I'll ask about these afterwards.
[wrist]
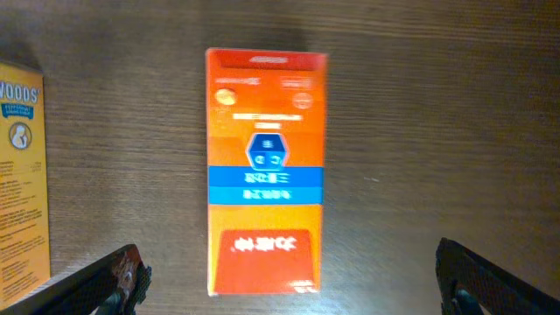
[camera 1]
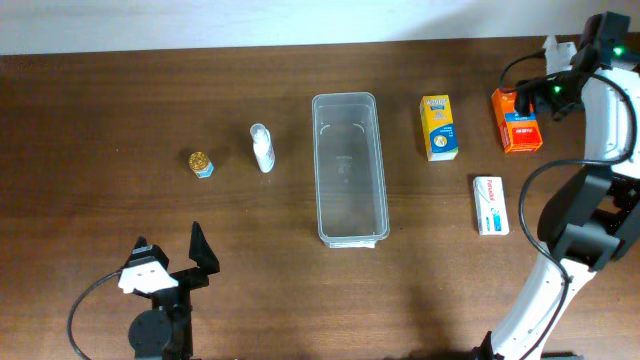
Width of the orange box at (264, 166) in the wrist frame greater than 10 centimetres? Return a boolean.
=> false
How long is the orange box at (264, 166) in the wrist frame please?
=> 14.5 centimetres
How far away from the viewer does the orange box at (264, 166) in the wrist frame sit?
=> 16.7 centimetres
